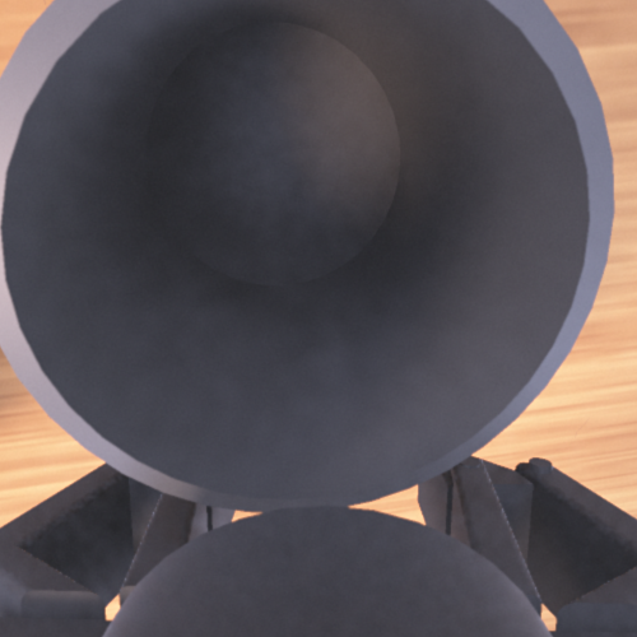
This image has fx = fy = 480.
Relative to the camera, point (205, 242) sits at a depth of 13.5 cm.
The depth of the mug near (291, 222) is 13.5 cm.
Point (447, 403) lies at roughly 7.8 cm from the camera.
The distance from the camera to point (247, 156) is 12.6 cm.
The range from the camera to point (466, 65) is 6.6 cm.
